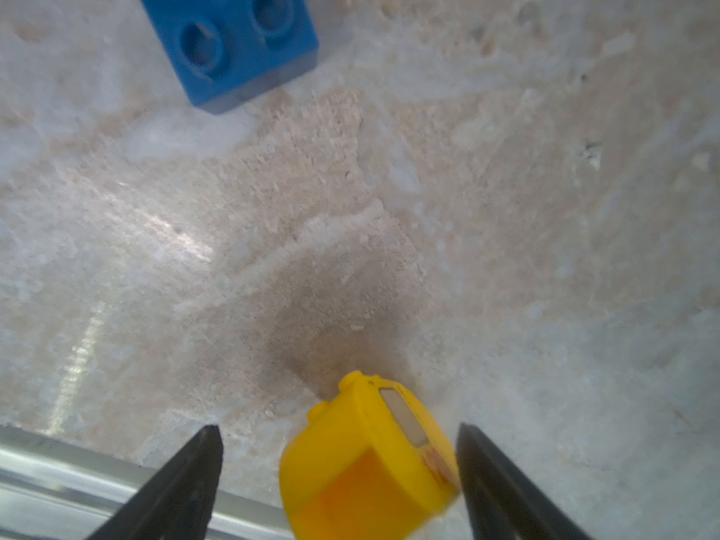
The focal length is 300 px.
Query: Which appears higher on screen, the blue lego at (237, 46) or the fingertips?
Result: the blue lego at (237, 46)
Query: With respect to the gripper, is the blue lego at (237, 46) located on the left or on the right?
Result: left
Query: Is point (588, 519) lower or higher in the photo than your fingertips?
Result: lower
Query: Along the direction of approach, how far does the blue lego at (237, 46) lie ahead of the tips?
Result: roughly 0.017 m
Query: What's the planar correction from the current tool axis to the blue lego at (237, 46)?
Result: left: 0.021 m, up: 0.099 m
